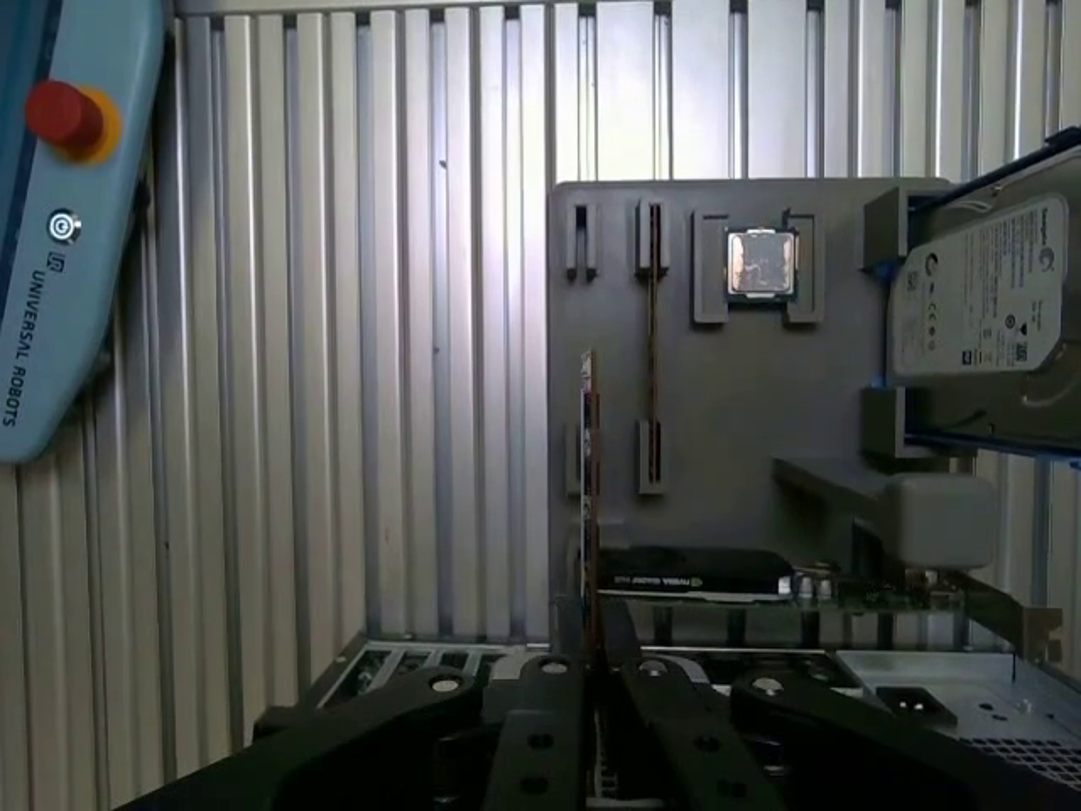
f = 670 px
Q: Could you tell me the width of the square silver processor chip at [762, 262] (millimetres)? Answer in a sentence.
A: A grasp on the square silver processor chip at [762, 262] requires a jaw opening of about 33 millimetres.
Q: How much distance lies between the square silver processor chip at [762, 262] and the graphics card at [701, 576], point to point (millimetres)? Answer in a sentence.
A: A straight line from the square silver processor chip at [762, 262] to the graphics card at [701, 576] would be 156 millimetres long.
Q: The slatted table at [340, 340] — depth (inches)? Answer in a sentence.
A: The slatted table at [340, 340] has a depth from the camera of 14 inches.
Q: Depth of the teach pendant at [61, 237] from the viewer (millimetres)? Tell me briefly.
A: The teach pendant at [61, 237] sits 321 millimetres from the camera.
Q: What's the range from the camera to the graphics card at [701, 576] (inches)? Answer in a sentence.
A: The graphics card at [701, 576] is at a depth of 11 inches.
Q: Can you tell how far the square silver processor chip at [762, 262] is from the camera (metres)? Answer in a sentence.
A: The square silver processor chip at [762, 262] is at a depth of 0.33 metres.
